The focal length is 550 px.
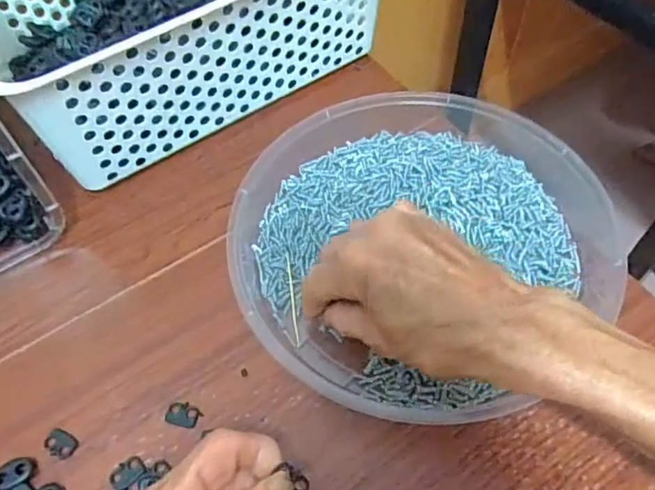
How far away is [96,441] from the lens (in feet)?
1.046

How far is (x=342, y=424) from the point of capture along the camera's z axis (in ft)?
1.040

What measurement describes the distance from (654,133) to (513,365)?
123.3 cm

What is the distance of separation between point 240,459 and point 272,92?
0.302 metres

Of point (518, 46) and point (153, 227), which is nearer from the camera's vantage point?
point (153, 227)

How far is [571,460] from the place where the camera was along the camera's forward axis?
29.9 cm

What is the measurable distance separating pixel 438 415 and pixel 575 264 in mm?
139

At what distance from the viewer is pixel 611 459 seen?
301mm

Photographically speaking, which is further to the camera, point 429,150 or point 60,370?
point 429,150

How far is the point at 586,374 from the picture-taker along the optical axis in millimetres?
226

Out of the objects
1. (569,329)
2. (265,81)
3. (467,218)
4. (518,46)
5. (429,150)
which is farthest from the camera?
(518,46)

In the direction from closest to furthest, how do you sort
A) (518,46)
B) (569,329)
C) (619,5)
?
(569,329) → (619,5) → (518,46)

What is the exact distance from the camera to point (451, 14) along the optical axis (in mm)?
880

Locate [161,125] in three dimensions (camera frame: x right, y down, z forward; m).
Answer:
(-0.123, -0.089, 0.411)

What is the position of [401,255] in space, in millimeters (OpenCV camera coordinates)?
(35, 5, 262)

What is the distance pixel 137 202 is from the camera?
0.426 m

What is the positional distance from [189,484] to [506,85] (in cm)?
110.9

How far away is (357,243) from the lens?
0.268 m

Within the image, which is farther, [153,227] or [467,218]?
[153,227]

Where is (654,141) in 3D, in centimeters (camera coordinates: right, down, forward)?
(73.4, -23.2, 124.3)

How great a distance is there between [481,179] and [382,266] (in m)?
0.153

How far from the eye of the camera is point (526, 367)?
234 millimetres

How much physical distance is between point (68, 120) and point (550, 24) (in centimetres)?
96.8
